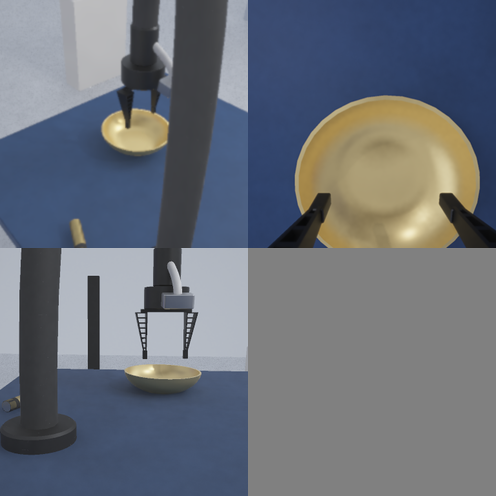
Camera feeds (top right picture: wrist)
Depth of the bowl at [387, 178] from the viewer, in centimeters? 16.0 cm.
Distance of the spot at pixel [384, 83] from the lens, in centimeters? 15.1 cm.
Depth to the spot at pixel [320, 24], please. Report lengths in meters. 0.145 m.
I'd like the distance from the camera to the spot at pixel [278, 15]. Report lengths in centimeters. 14.5 cm.
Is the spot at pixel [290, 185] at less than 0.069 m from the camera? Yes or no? No.
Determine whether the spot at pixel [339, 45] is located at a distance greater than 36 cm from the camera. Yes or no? No.
